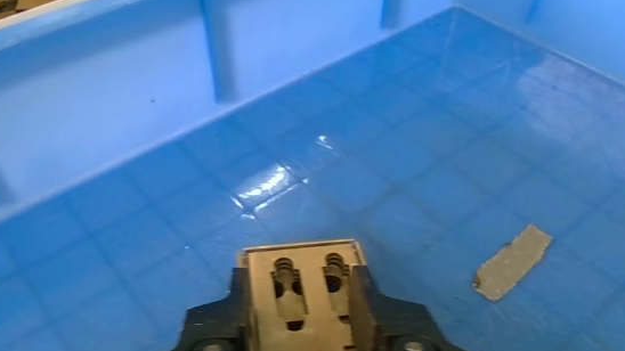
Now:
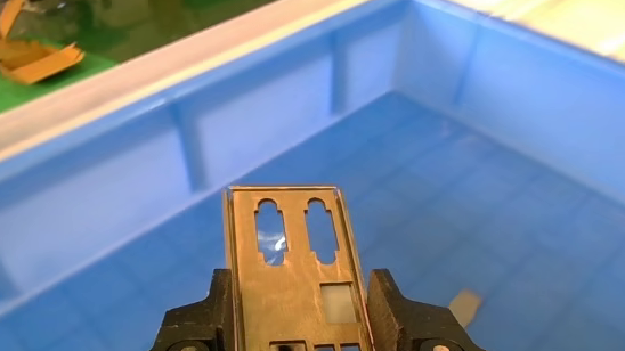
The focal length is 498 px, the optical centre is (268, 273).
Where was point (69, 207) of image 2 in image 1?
[71, 102]
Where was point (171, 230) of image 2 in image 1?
[191, 145]
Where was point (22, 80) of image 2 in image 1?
hidden
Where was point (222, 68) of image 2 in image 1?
out of view
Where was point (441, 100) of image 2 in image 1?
[512, 19]
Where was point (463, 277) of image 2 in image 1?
[531, 213]
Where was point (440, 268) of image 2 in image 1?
[503, 201]
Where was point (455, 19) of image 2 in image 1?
out of view
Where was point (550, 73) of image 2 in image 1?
out of view
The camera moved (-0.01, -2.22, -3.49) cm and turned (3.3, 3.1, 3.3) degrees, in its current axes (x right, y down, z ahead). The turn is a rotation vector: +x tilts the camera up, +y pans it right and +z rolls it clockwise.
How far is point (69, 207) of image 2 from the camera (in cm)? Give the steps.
In image 1: (71, 102)
Lens distortion: small
Without the rotation = (71, 102) rotated by (-3.3, -3.1, -3.3) degrees = (34, 142)
Disparity in y = 142 - 207 = -65 px
Pixels from centre = 142 - 273 = -131 px
Depth = (focal length * move down - pixels from centre * move ahead) / disparity = (498 * (-2.22) - (-131) * (-3.49)) / (-65) = (-1105.56 - 457.19) / (-65) = -1562.75 / (-65) = 24.0 cm
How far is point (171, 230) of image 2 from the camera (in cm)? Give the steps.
In image 1: (191, 145)
Lens distortion: small
Without the rotation = (191, 145) rotated by (-3.3, -3.1, -3.3) degrees = (158, 179)
Disparity in y = 179 - 230 = -51 px
Pixels from centre = 179 - 273 = -94 px
Depth = (focal length * move down - pixels from centre * move ahead) / disparity = (498 * (-2.22) - (-94) * (-3.49)) / (-51) = (-1105.56 - 328.06) / (-51) = -1433.62 / (-51) = 28.1 cm
